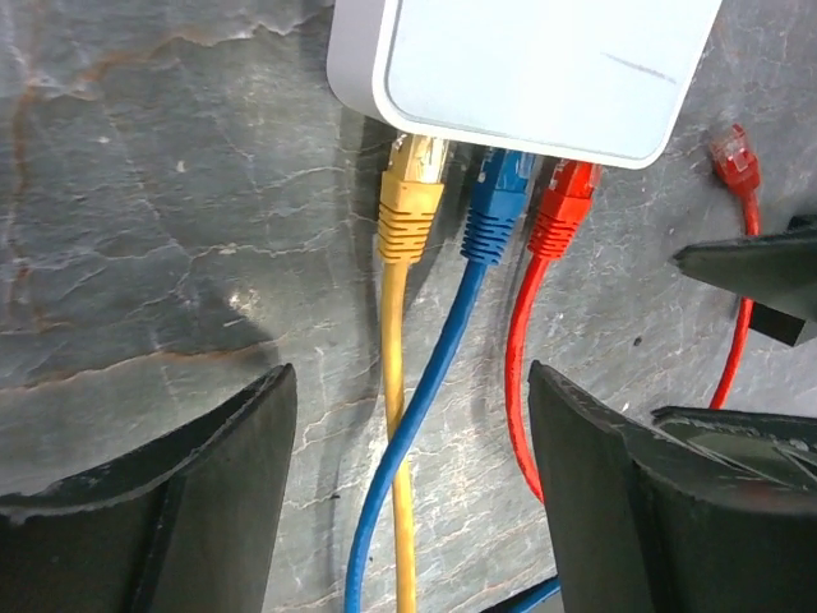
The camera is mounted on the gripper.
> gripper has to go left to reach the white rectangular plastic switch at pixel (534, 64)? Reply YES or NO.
NO
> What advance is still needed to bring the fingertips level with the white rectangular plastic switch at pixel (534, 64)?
About 4.2 centimetres.
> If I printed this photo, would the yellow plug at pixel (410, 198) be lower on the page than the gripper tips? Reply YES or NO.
NO.
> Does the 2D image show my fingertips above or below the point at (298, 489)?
The fingertips appear above the point at (298, 489) in the 2D image.
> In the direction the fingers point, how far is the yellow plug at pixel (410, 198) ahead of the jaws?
Still 2.5 centimetres.
